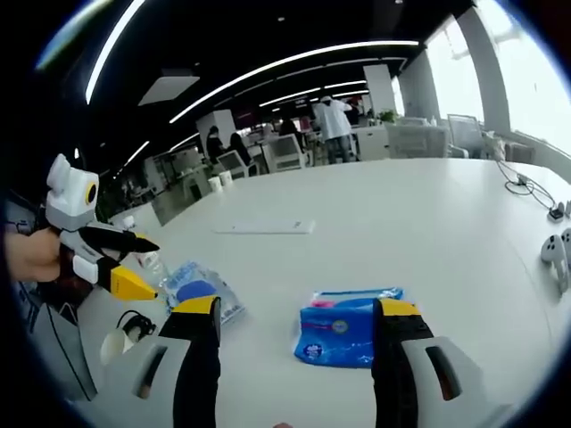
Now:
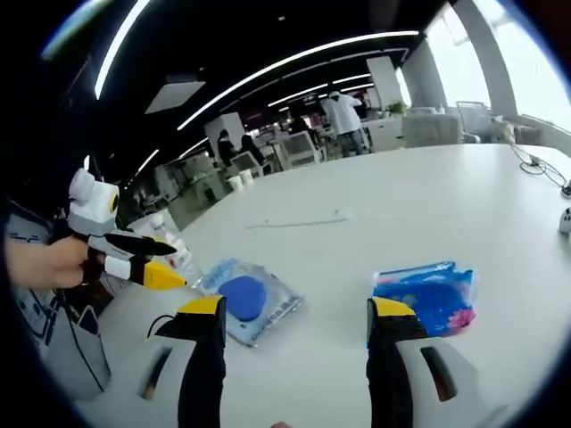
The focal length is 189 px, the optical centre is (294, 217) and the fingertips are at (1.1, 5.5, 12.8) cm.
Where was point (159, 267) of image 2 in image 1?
[125, 274]
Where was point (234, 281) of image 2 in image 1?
[191, 284]
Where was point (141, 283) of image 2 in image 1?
[108, 290]
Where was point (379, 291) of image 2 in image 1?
[307, 313]
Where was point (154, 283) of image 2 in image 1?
[120, 292]
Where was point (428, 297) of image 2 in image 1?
[358, 325]
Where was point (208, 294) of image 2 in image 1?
[170, 295]
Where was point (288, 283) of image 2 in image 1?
[236, 292]
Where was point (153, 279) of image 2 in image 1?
[119, 287]
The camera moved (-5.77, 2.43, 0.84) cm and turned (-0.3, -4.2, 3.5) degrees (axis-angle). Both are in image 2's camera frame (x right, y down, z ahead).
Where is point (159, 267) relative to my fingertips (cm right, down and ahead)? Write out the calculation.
Match in image 1: (125, 274)
Lens distortion: too large to triangulate
Depth ≈ 15.4 cm
Right of the camera ≈ -14.1 cm
Down from the camera ≈ 5.3 cm
From the fingertips = (right, down, depth) − fingertips = (-14.1, 5.3, 15.4) − (1.1, 5.5, 12.8) = (-15.2, -0.2, 2.6) cm
If I closed now, would that point be between the fingertips? no
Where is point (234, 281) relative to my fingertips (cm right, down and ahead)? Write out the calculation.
Match in image 1: (191, 284)
Lens distortion: too large to triangulate
Depth ≈ 32.0 cm
Right of the camera ≈ -11.1 cm
Down from the camera ≈ 11.8 cm
From the fingertips = (right, down, depth) − fingertips = (-11.1, 11.8, 32.0) − (1.1, 5.5, 12.8) = (-12.2, 6.3, 19.2) cm
If I closed now, would that point be between the fingertips? no
